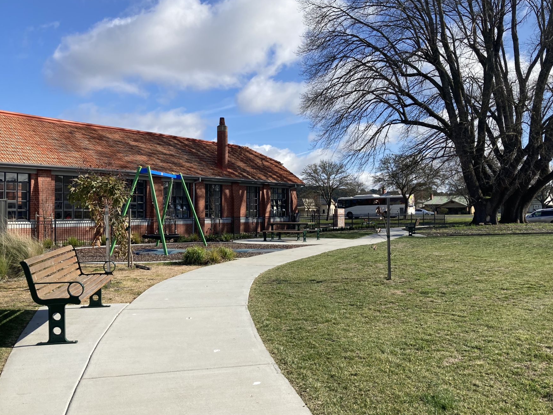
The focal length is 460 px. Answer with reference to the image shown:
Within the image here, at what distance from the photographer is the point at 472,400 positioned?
3820 mm

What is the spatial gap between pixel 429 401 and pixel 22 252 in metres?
10.1

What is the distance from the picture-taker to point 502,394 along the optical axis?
12.9 ft

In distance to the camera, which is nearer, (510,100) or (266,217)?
(510,100)

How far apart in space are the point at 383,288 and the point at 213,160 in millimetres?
22999

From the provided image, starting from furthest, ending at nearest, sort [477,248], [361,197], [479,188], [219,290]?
1. [361,197]
2. [479,188]
3. [477,248]
4. [219,290]

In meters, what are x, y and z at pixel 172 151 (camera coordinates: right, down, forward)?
(-6.42, -3.46, 28.68)

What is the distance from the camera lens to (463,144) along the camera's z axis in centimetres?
2576

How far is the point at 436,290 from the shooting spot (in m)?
8.46

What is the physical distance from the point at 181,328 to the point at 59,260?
2612 millimetres

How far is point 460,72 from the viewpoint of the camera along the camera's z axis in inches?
1154

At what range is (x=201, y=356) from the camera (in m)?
5.21

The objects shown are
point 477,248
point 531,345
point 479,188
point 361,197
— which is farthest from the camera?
point 361,197

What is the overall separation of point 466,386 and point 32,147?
21.6 m

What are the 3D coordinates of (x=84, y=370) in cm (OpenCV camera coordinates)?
(-198, 169, 483)

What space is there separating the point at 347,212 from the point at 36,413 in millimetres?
71775

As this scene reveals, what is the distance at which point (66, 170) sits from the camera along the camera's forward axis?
21332mm

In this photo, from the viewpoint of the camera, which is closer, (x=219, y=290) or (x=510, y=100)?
(x=219, y=290)

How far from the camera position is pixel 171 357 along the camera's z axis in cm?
521

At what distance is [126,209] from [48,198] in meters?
6.41

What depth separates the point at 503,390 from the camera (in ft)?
13.1

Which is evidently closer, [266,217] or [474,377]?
[474,377]

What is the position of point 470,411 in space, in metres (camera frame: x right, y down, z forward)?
(1.54, 1.62, 3.64)
